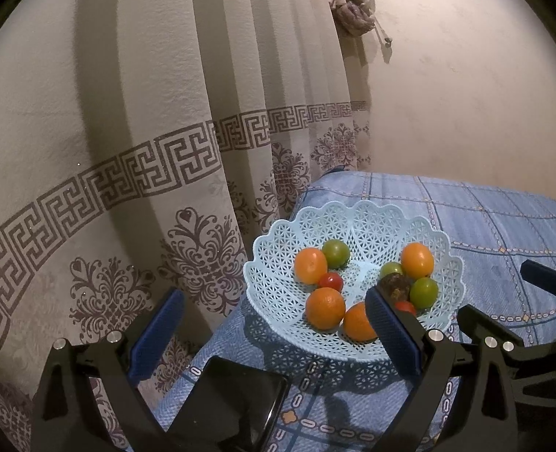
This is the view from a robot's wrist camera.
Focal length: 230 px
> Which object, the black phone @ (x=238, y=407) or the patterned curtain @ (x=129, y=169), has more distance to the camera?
patterned curtain
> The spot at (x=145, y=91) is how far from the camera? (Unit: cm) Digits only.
13.9
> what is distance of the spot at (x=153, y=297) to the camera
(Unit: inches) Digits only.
9.6
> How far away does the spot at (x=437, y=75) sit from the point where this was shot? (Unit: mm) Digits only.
695
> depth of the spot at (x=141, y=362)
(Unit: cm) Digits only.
5.9
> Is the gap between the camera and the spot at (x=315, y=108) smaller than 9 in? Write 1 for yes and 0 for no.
0
